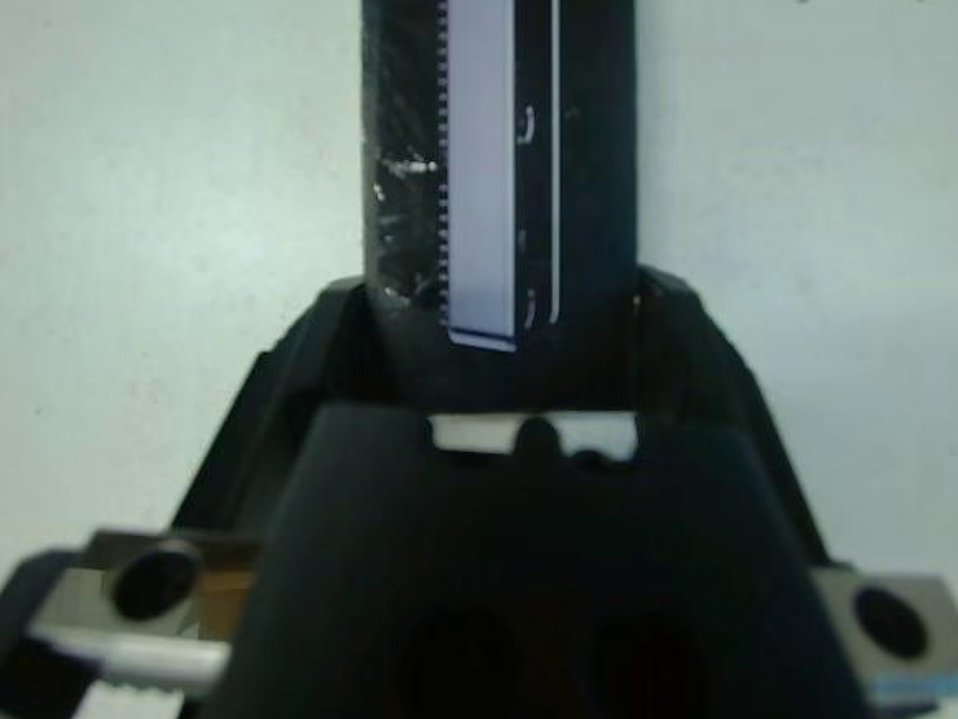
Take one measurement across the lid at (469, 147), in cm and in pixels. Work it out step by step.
Real span ≈ 5.6 cm
Endpoints: (365, 147), (635, 147)
Span in pixels = 635 − 365 = 270 px
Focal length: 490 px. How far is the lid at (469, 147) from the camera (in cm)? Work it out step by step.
Depth = focal length × real span / span in pixels = 490 × 5.6 / 270 = 10.2 cm
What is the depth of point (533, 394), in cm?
9.8
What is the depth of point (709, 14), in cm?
12.6
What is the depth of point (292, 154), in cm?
11.7
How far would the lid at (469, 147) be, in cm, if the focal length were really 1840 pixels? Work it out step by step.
Depth = focal length × real span / span in pixels = 1840 × 5.6 / 270 = 38.2 cm
